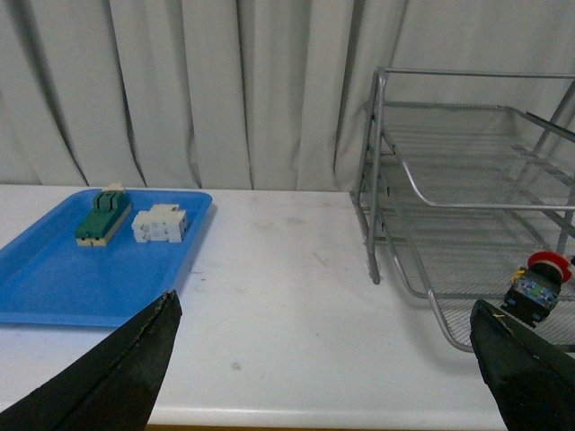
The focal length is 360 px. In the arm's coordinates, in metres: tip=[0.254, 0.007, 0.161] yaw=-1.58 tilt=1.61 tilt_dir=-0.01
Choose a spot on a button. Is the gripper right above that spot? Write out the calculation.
Button: pixel (537, 289)
Spot straight below the gripper: below the picture
Offset right in the picture ≈ 0.216 m
Offset up in the picture ≈ 0.170 m
Picture right, in the arm's axes = (cos(yaw), sin(yaw)) = (cos(-1.58), sin(-1.58)) = (-0.009, -1.000)
Picture up, in the arm's axes = (-sin(yaw), cos(yaw)) = (1.000, -0.009)
Move = offset right × picture right + offset up × picture up = 0.216 × (-0.009, -1.000) + 0.170 × (1.000, -0.009) = (0.168, -0.218) m
Target = tip + move = (0.254, 0.007) + (0.168, -0.218) = (0.422, -0.211) m
Length of the move = √(0.168² + (-0.218)²) = 0.275 m
Lined up (within 0.02 m)? 0.275 ≥ 0.02, so no
